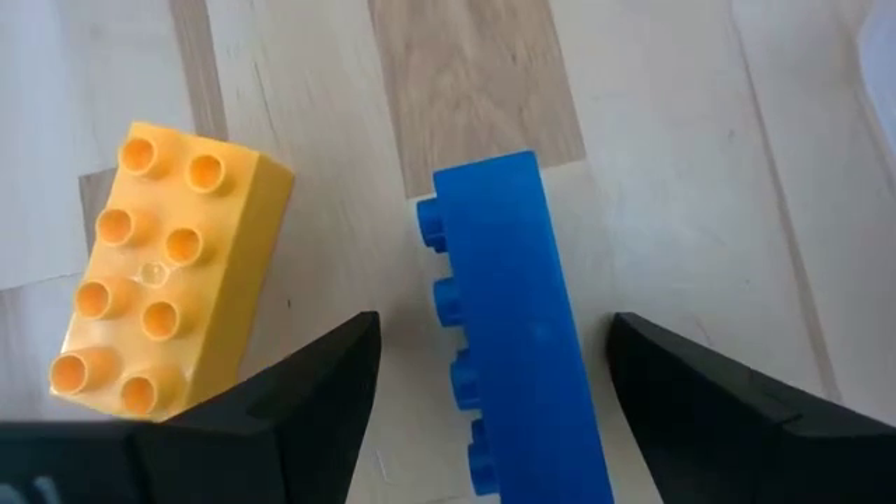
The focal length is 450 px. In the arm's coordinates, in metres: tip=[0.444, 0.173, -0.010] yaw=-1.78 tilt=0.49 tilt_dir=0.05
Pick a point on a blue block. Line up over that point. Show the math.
Blue block: pixel (518, 368)
Where the gripper would land: (499, 331)
Offset right in the image: about 0.004 m
Offset up in the image: about -0.005 m
Image right, in the arm's axes = (cos(yaw), sin(yaw)) = (cos(-1.78), sin(-1.78)) = (-0.208, -0.978)
Image up, in the arm's axes = (-sin(yaw), cos(yaw)) = (0.978, -0.208)
Move = offset right * image right + offset up * image up = 0.004 * (-0.208, -0.978) + (-0.005) * (0.978, -0.208) = (-0.006, -0.003) m
Goal = tip + move = (0.444, 0.173) + (-0.006, -0.003) = (0.438, 0.170) m
Length of the move = sqrt((-0.006)^2 + (-0.003)^2) = 0.007 m
Already lined up (within 0.02 m)? 0.007 < 0.02, so yes
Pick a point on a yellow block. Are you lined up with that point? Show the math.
Yellow block: pixel (188, 223)
Where the gripper would land: (499, 331)
Offset right in the image: about -0.065 m
Offset up in the image: about 0.023 m
Image right, in the arm's axes = (cos(yaw), sin(yaw)) = (cos(-1.78), sin(-1.78)) = (-0.208, -0.978)
Image up, in the arm's axes = (-sin(yaw), cos(yaw)) = (0.978, -0.208)
Move = offset right * image right + offset up * image up = -0.065 * (-0.208, -0.978) + 0.023 * (0.978, -0.208) = (0.036, 0.059) m
Goal = tip + move = (0.444, 0.173) + (0.036, 0.059) = (0.480, 0.232) m
Length of the move = sqrt(0.036^2 + 0.059^2) = 0.069 m
Lined up (within 0.02 m)? 0.069 >= 0.02, so no
